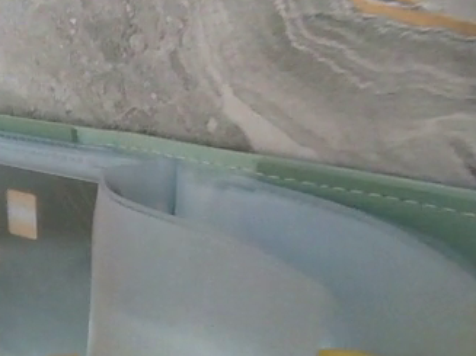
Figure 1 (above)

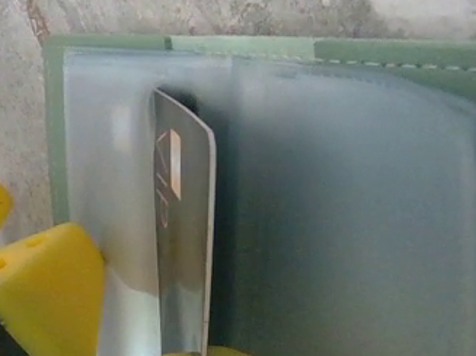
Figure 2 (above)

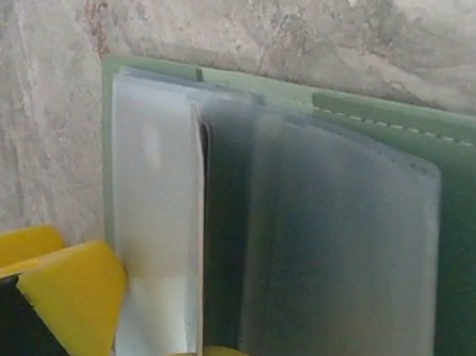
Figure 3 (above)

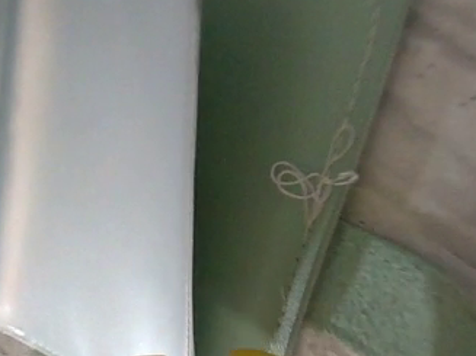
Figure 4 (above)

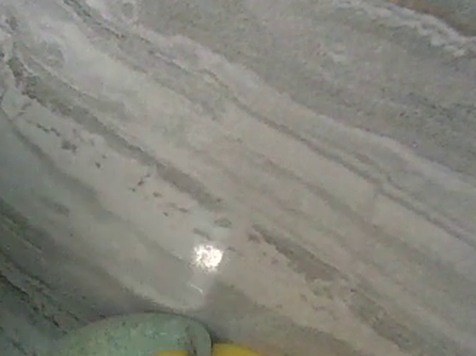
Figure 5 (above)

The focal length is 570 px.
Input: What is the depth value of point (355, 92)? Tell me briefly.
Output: 7.6 centimeters from the camera.
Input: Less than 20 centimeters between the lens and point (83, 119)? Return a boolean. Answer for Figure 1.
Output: true
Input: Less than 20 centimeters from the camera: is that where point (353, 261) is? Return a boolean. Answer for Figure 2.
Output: true
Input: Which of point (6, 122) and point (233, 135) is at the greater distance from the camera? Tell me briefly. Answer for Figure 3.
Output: That would be point (6, 122).
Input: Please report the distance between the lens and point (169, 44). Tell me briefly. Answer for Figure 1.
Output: 11.5 centimeters from the camera.
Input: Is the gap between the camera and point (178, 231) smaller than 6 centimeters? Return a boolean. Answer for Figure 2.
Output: false
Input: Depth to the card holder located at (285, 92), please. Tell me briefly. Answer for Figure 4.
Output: About 9.6 centimeters from the camera.
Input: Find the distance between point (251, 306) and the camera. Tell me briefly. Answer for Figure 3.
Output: Its depth is about 12.2 centimeters.
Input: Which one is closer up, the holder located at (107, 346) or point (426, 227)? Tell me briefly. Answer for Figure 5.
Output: Closer: point (426, 227)
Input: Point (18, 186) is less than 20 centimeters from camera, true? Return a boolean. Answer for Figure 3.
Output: false
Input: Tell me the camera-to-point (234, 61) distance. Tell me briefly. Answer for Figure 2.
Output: Estimated at 10.7 centimeters.
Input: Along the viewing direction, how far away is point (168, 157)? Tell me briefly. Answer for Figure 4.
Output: Its depth is about 9.9 centimeters.
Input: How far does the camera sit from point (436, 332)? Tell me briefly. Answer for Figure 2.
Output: 7.8 centimeters or so.
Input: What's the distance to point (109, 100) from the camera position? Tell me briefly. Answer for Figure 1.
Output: Estimated at 12.4 centimeters.
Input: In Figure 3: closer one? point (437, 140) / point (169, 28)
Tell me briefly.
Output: Closer: point (437, 140)
